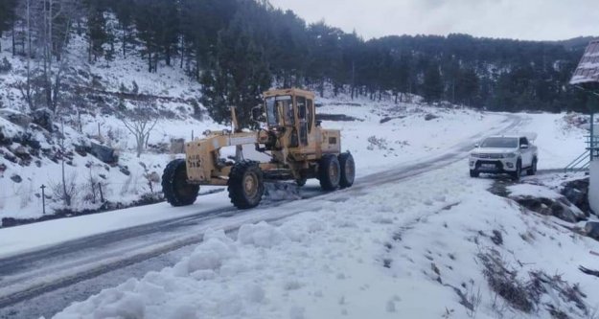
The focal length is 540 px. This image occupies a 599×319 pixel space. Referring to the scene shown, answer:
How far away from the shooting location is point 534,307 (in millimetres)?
8172

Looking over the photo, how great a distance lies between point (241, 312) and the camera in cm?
493

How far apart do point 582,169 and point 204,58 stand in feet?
161

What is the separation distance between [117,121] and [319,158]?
16.9 meters

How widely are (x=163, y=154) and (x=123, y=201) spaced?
6918 mm

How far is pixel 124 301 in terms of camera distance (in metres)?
4.83

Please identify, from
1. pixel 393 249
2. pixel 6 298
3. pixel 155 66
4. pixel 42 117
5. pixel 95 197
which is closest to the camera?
pixel 6 298

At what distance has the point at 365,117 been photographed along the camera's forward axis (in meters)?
70.4

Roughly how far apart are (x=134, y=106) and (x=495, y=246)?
80.4 ft

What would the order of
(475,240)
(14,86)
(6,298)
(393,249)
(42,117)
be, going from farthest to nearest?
1. (14,86)
2. (42,117)
3. (475,240)
4. (393,249)
5. (6,298)

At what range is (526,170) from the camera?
22000mm

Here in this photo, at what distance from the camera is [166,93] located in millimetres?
50594

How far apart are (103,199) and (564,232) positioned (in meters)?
12.0

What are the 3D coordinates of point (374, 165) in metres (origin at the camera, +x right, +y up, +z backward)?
(3.76, -0.29, -27.38)

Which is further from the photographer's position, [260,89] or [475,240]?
[260,89]

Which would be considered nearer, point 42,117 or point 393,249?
point 393,249

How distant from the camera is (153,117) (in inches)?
1120

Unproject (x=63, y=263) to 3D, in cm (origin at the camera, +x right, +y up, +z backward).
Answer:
(-337, -149, -779)

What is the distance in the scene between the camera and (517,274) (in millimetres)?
9289

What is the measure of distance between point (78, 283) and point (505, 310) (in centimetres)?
559

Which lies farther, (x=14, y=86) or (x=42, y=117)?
(x=14, y=86)

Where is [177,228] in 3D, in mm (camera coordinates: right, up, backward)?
(-2364, -1340, -10578)

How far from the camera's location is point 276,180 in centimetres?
1584
